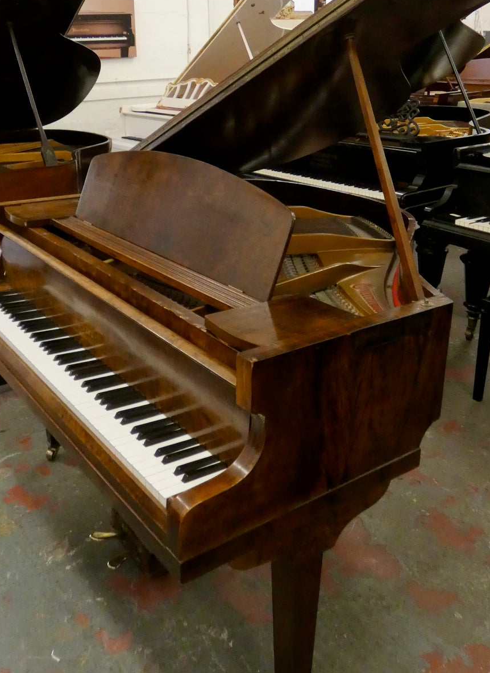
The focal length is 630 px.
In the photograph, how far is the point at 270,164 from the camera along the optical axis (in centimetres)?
250

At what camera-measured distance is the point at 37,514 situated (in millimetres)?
2286

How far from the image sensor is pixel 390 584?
200cm

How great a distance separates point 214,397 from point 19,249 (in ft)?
3.89

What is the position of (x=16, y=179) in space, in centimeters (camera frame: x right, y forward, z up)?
(-108, 298, 74)

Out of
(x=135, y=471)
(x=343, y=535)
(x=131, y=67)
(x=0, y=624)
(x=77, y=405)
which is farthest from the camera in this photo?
(x=131, y=67)

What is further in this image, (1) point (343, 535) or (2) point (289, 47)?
(1) point (343, 535)

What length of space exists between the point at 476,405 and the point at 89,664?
7.02ft

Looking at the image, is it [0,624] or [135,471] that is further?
[0,624]

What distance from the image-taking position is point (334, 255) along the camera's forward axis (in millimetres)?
1808

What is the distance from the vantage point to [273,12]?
15.7 ft

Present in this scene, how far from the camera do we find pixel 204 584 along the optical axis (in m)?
1.99

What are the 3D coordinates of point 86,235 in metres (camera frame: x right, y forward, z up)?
(-0.47, 1.87, 0.30)

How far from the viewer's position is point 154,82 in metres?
6.45

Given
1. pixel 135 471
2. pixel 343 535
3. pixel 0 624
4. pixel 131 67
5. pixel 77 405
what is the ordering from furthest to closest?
1. pixel 131 67
2. pixel 343 535
3. pixel 0 624
4. pixel 77 405
5. pixel 135 471

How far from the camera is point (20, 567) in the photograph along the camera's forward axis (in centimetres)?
204

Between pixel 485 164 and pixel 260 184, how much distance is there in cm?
133

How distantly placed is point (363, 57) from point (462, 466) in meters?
1.64

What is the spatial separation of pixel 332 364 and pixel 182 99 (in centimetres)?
454

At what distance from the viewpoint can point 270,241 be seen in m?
1.36

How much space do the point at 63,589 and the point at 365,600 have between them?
954 mm

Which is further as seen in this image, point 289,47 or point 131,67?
point 131,67

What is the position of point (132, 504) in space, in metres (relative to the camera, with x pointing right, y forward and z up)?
(-0.23, 1.24, -0.34)
